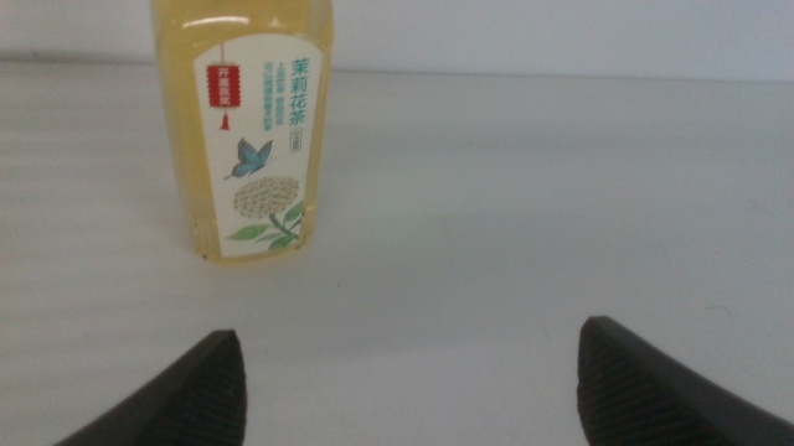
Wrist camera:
> The tea bottle at [254, 136] is the target. How far do I shift sideways and vertically to align?
The alignment correction needed for the tea bottle at [254, 136] in the end effector's frame is 61 millimetres to the left and 24 millimetres up.
> What distance is the tea bottle at [254, 136] from the camera at?
From the lens, the tea bottle at [254, 136] is about 226 millimetres away.
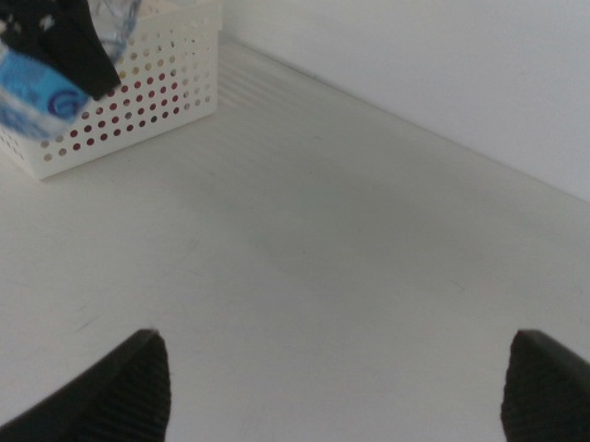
> The tilted bottle at [32, 81] is the target. How far do I shift sideways and vertically to align?
The alignment correction needed for the tilted bottle at [32, 81] in the end effector's frame is 181 millimetres to the left and 25 millimetres up.
> What distance is the tilted bottle at [32, 81] from the camera at?
From the lens, the tilted bottle at [32, 81] is about 355 millimetres away.
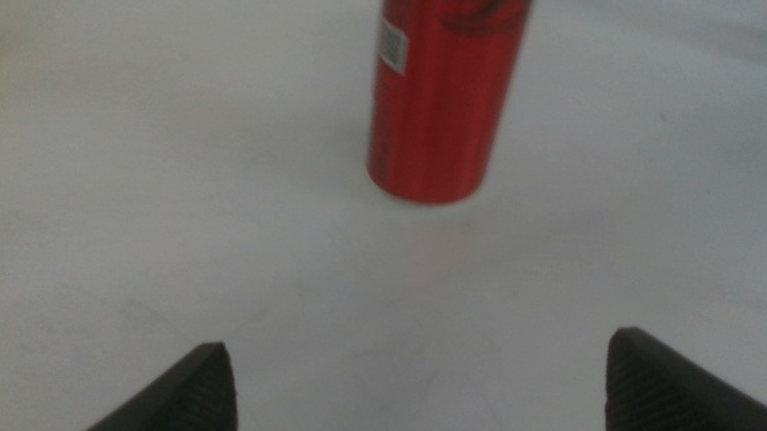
> The red can at [442, 92] is the target. How far do I shift sideways and vertically to align?
The alignment correction needed for the red can at [442, 92] in the end effector's frame is 11 millimetres to the right and 36 millimetres up.
> What distance is the red can at [442, 92] from the camera at?
From the lens, the red can at [442, 92] is about 233 millimetres away.
